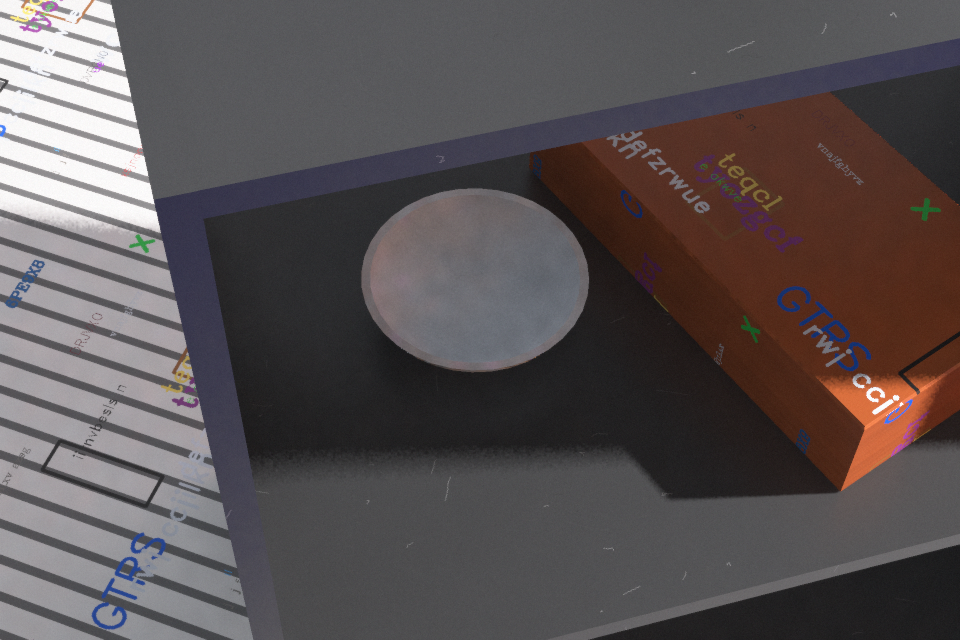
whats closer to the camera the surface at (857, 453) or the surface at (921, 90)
surface at (857, 453)
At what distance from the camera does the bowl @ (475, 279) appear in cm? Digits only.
57.8
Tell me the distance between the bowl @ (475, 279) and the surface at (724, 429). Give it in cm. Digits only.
10.1
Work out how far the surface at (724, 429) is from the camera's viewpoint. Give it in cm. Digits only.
54.8
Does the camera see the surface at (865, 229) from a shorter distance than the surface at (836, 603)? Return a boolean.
true
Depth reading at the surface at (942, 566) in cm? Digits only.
78.3
